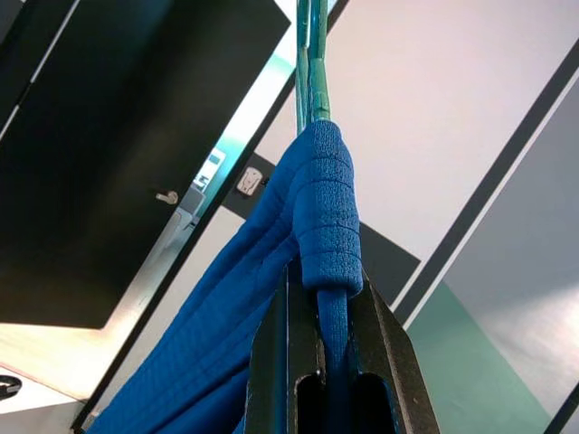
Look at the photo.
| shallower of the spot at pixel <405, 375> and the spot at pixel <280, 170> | spot at pixel <405, 375> |
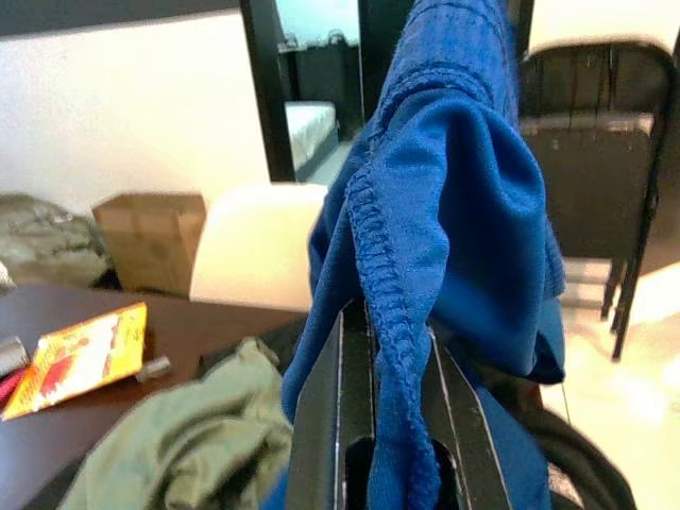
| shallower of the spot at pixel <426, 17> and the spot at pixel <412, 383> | spot at pixel <412, 383> |
